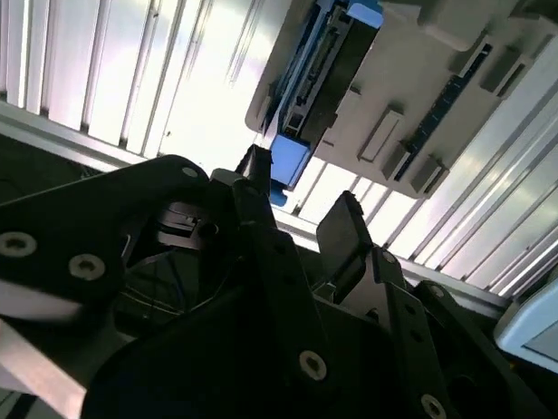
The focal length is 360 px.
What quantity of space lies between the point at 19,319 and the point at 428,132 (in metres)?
0.337

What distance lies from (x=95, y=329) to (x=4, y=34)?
37.4 cm

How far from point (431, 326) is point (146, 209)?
0.091m

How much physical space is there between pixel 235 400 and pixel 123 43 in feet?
1.122

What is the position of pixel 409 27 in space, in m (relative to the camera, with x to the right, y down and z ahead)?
(0.110, -0.153, 0.300)

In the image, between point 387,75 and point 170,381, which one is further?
point 387,75

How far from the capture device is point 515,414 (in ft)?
0.272

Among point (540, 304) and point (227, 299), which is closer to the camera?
point (227, 299)

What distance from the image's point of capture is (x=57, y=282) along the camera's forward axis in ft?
0.203

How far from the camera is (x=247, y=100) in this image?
34.5 cm

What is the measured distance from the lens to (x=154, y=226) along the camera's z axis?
104 mm

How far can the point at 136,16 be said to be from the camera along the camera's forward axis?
1.009 feet

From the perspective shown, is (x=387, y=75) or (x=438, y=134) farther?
(x=438, y=134)

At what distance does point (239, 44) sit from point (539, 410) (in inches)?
12.53

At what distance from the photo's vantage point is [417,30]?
0.302 m

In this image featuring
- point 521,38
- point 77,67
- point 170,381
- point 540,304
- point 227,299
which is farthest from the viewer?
point 540,304

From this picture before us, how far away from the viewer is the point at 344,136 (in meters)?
0.352

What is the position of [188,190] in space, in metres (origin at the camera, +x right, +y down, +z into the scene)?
(-0.026, -0.006, 0.104)

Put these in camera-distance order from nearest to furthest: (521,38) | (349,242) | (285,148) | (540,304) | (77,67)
(349,242)
(285,148)
(521,38)
(77,67)
(540,304)

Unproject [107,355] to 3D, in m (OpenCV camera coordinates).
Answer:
(-0.031, 0.027, 0.064)

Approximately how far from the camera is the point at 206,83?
33.7 cm

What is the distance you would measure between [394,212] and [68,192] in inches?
14.73

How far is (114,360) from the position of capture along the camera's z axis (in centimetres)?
6.1
